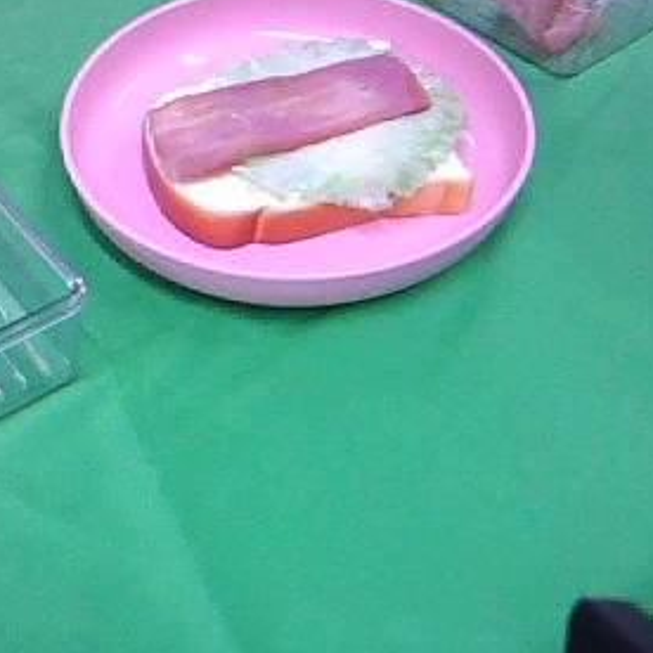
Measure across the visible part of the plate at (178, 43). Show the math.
True size ~ 20.7 cm
Opposite edges: (62, 143), (533, 143)
Size in the image = 533 - 62 = 471 px
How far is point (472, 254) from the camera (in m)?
0.509
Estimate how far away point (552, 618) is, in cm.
39.6
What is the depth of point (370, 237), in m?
0.505
